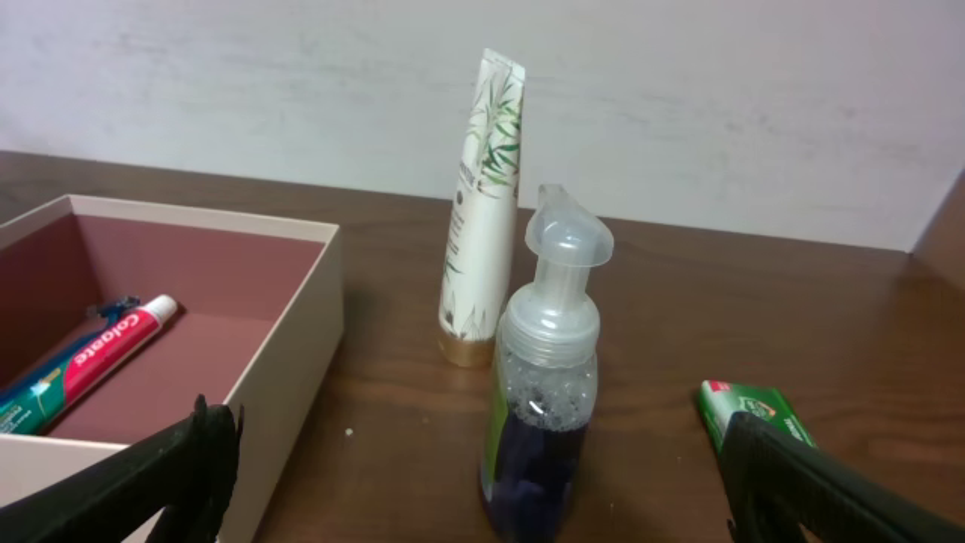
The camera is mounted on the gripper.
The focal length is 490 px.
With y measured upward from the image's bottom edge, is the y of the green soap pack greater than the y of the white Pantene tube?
No.
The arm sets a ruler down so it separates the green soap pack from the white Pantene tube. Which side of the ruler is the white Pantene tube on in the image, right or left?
Left.
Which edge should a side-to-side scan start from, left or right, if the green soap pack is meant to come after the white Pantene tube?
Left.
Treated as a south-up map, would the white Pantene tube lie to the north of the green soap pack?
No.
